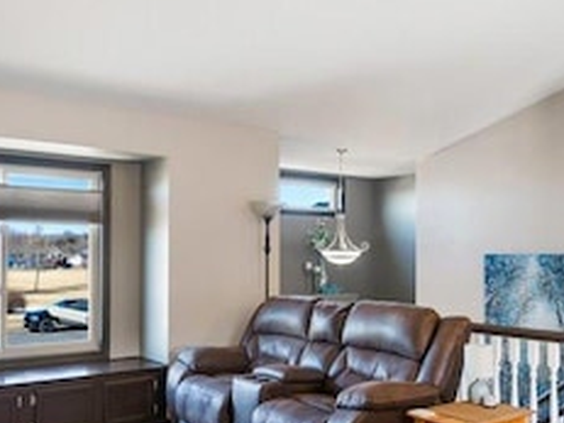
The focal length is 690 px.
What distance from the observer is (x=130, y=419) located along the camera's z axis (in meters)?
5.23

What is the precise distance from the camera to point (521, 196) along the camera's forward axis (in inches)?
274

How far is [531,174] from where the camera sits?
689 cm

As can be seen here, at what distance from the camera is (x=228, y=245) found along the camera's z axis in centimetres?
596

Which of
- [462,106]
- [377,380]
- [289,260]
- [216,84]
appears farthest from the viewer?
[289,260]

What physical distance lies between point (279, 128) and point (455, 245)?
2537mm

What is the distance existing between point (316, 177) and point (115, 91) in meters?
3.92

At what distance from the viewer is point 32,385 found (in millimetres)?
4819

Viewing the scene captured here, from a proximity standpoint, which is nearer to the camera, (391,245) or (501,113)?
(501,113)

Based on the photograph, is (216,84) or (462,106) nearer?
(216,84)

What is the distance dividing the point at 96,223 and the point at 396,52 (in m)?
2.85

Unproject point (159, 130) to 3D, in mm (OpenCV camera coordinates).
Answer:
(-983, -647, 5654)

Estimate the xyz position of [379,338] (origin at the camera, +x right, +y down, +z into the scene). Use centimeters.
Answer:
(65, 84, 451)

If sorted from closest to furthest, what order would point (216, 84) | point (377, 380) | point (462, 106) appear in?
point (377, 380)
point (216, 84)
point (462, 106)

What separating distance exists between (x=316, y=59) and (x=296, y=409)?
247 centimetres

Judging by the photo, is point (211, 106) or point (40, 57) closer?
point (40, 57)

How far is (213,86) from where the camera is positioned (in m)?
5.22

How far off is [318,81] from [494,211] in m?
2.80

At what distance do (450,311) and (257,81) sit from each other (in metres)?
3.68

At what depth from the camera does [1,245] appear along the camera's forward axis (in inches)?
215

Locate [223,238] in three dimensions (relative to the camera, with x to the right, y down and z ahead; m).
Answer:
(-0.50, 0.24, 5.94)

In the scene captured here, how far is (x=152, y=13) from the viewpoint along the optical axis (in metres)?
4.12

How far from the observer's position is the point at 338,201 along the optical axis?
884 centimetres
